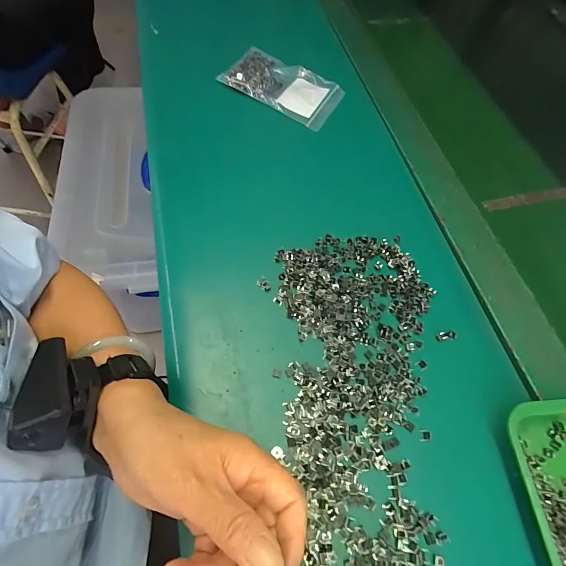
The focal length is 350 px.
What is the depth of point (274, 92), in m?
0.462
